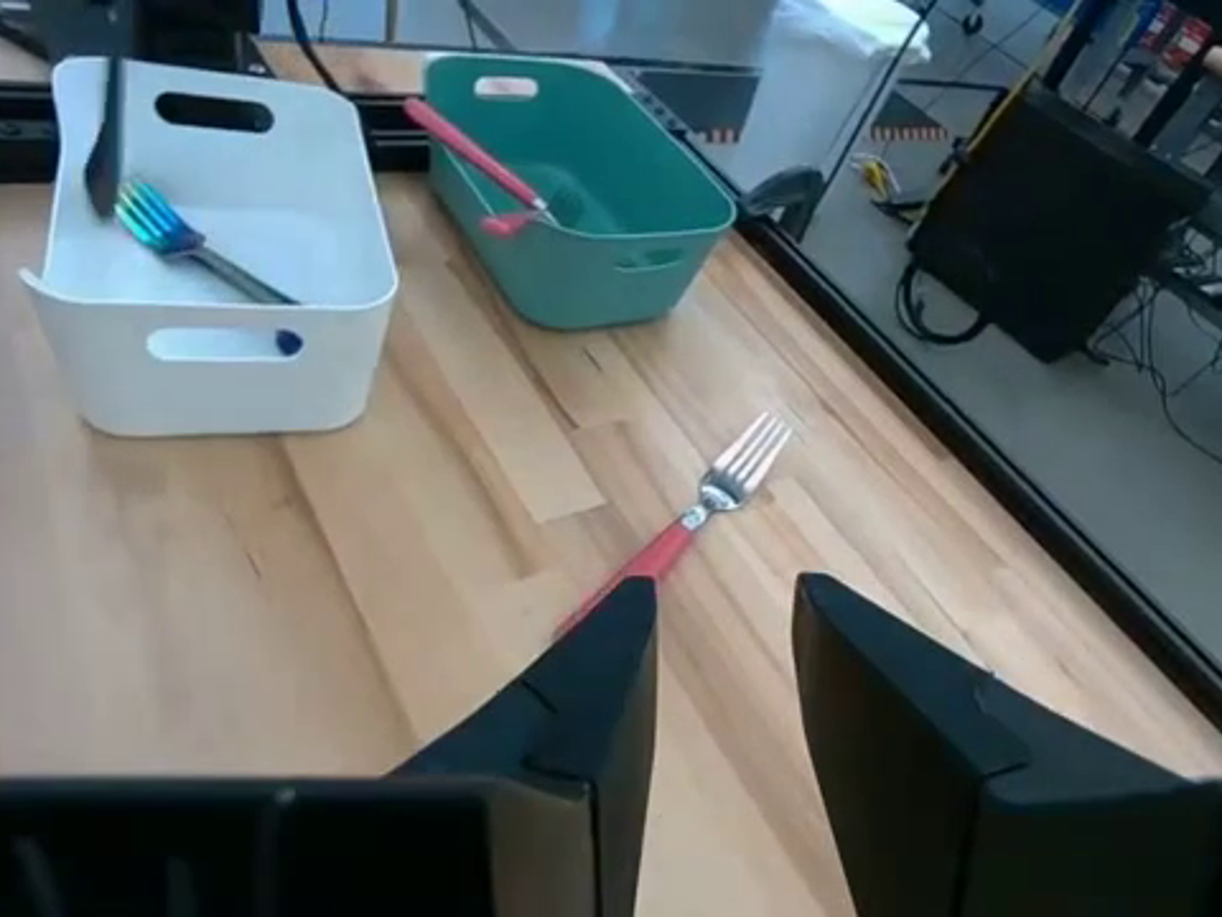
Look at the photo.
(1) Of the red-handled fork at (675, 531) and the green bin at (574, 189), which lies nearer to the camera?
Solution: The red-handled fork, by the look of it.
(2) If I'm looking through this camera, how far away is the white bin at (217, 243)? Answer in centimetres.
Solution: Roughly 45.9 centimetres.
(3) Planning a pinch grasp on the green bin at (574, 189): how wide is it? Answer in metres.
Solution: Something like 0.226 metres.
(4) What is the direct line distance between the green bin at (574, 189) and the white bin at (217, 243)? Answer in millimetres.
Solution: That's roughly 257 millimetres.
